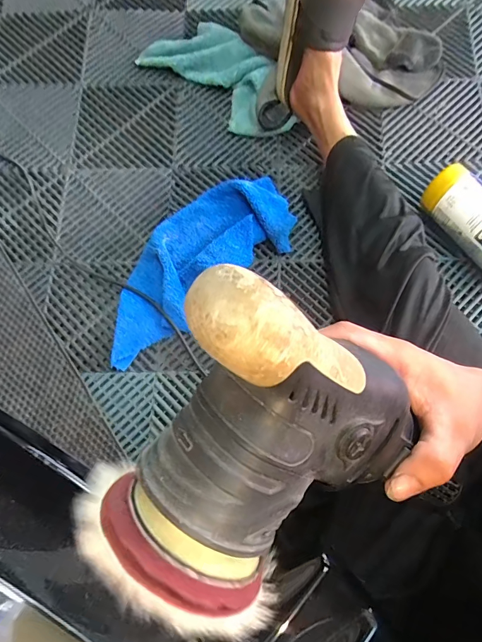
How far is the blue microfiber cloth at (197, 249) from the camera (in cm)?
65.0
